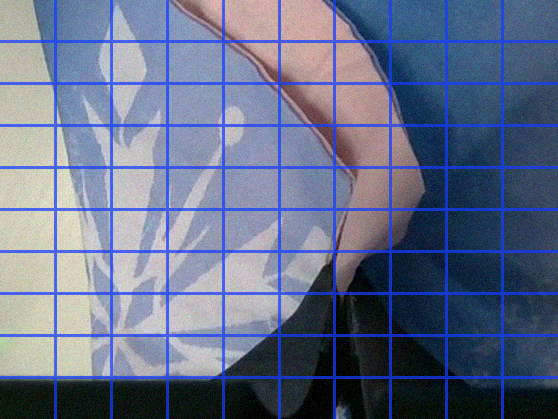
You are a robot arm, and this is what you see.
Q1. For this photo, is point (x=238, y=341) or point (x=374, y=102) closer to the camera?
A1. point (x=374, y=102)

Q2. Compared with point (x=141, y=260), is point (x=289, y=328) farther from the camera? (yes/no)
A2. no

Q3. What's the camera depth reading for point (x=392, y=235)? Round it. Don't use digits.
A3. thirteen centimetres

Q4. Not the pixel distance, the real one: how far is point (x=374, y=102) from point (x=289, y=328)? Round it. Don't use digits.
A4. five centimetres

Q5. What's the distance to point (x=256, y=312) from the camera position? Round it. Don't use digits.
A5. sixteen centimetres

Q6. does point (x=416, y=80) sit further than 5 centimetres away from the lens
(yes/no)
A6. yes

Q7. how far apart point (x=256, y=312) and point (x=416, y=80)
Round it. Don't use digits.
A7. eight centimetres

